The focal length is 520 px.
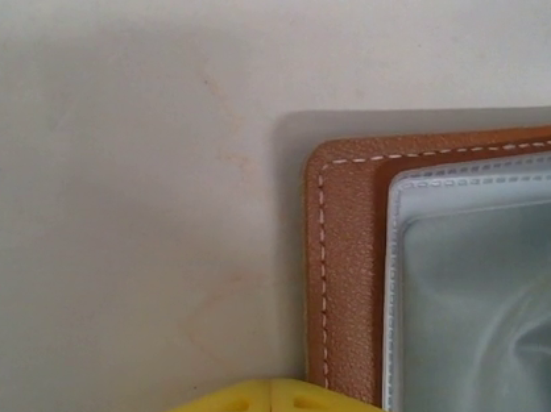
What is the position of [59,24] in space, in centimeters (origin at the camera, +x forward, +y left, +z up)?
(6.6, 2.8, 2.3)

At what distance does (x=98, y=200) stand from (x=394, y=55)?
0.048 m

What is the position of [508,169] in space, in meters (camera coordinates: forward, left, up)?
(0.081, -0.036, 0.006)

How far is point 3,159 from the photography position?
6.8 cm

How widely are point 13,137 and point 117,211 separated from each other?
0.017m

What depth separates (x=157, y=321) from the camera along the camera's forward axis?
78mm

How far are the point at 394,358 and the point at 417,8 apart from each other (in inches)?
2.14

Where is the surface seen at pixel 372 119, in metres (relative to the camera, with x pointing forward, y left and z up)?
(0.078, -0.014, 0.013)

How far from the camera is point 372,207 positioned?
0.257ft

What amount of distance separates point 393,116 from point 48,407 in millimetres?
68

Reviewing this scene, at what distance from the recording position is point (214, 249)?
3.04 inches

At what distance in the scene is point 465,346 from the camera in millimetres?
86

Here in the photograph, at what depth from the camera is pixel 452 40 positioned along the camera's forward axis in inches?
3.08

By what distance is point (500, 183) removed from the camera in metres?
0.082

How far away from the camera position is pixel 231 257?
7.8 cm

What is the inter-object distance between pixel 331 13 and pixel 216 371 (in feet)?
0.186

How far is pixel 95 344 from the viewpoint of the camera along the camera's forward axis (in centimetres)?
7.6
